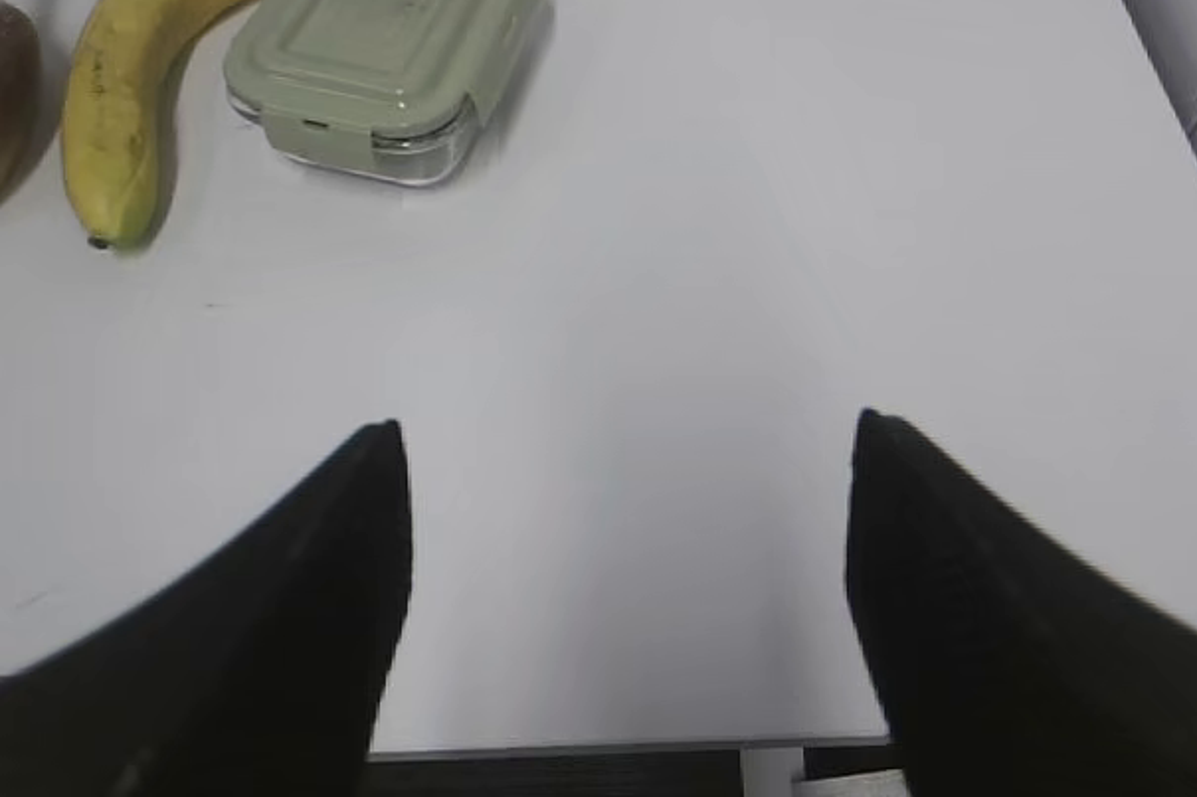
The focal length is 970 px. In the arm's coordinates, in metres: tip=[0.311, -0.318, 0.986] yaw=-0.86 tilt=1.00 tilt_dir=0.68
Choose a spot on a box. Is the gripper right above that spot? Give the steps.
Box: at (390, 30)
Spot straight below the gripper: (590, 754)
Error right in the picture ≈ -0.086 m
Error up in the picture ≈ 0.272 m
Picture right, in the arm's axes = (cos(yaw), sin(yaw)) = (cos(-0.86), sin(-0.86)) = (0.652, -0.758)
Picture up, in the arm's axes = (-sin(yaw), cos(yaw)) = (0.758, 0.652)
Move = error right × picture right + error up × picture up = -0.086 × (0.652, -0.758) + 0.272 × (0.758, 0.652) = (0.150, 0.243) m
New position = tip + move = (0.311, -0.318) + (0.150, 0.243) = (0.461, -0.075) m
Length of the move = √(0.150² + 0.243²) = 0.286 m
Lined up (within 0.02 m)? 0.286 ≥ 0.02, so no
